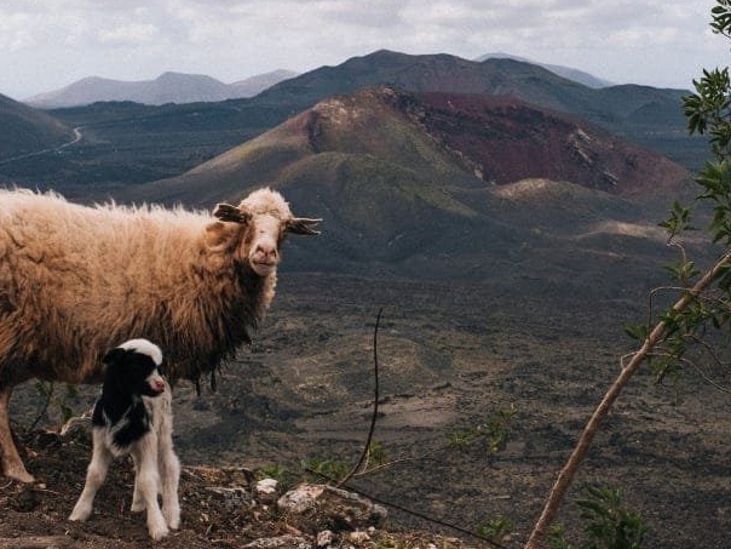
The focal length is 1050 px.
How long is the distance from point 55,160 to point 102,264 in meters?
67.6

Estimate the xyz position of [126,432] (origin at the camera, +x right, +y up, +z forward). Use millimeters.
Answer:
(-1273, -836, 5666)

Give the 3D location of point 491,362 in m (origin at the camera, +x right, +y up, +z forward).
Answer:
(2.99, -2.08, 24.91)

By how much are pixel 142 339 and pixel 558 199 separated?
44892 millimetres

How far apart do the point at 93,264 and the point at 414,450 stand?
1189cm

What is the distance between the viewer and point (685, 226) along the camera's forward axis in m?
7.27

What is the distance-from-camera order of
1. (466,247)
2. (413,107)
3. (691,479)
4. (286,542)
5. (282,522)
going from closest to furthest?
(286,542), (282,522), (691,479), (466,247), (413,107)

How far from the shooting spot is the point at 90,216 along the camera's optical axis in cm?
723

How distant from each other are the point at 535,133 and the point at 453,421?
44.2 m

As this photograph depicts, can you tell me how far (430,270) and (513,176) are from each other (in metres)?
20.4

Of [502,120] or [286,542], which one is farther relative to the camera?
[502,120]

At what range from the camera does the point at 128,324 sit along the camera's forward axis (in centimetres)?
677

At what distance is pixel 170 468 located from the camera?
5889mm

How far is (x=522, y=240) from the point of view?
42.8 m

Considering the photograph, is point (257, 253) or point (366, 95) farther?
point (366, 95)

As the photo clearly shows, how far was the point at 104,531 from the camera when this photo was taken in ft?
18.2

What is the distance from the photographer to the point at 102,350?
22.2 ft

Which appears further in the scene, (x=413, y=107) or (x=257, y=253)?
(x=413, y=107)

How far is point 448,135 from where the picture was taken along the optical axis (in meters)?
60.9

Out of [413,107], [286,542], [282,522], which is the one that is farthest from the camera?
[413,107]

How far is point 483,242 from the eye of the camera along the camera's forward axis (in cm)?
4221

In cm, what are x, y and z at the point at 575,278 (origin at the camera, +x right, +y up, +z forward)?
(750, -12, 3749)

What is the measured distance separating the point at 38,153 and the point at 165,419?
7763 centimetres
